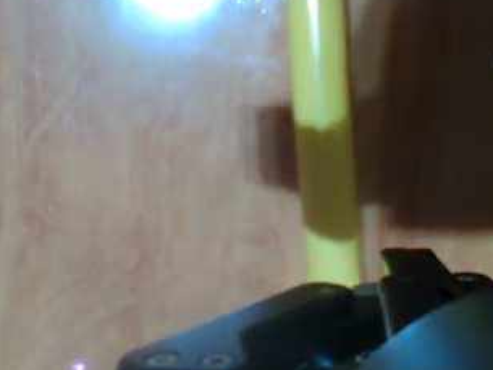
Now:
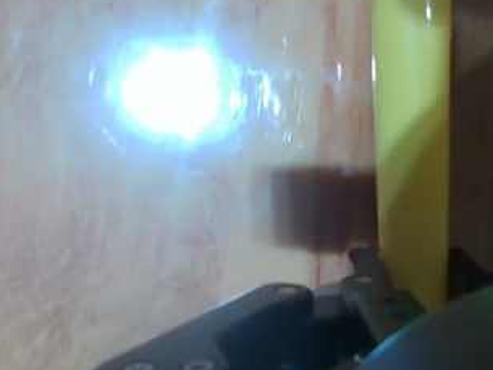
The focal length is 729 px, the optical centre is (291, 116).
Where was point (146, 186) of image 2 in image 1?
[212, 188]
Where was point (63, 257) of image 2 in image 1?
[131, 258]
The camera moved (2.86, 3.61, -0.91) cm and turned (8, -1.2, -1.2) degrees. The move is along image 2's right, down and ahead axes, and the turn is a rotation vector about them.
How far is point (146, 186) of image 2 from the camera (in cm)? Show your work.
Match in image 1: (212, 188)
Lens distortion: small
Corrected for the turn = (212, 188) rotated by (-8, 1.2, 1.2) degrees = (223, 291)
Disparity in y = 291 - 186 = 105 px
Pixels from centre = 291 - 116 = 175 px
Depth = (focal length * move down - pixels from centre * move ahead) / disparity = (729 * 3.61 - 175 * (-0.91)) / 105 = (2631.69 - (-159.25)) / 105 = 2790.94 / 105 = 26.6 cm
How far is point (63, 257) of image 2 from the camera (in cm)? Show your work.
Match in image 1: (131, 258)
Lens distortion: small
Corrected for the turn = (131, 258) rotated by (-8, 1.2, 1.2) degrees = (137, 363)
Disparity in y = 363 - 257 = 106 px
Pixels from centre = 363 - 116 = 247 px
Depth = (focal length * move down - pixels from centre * move ahead) / disparity = (729 * 3.61 - 247 * (-0.91)) / 106 = (2631.69 - (-224.77)) / 106 = 2856.46 / 106 = 26.9 cm
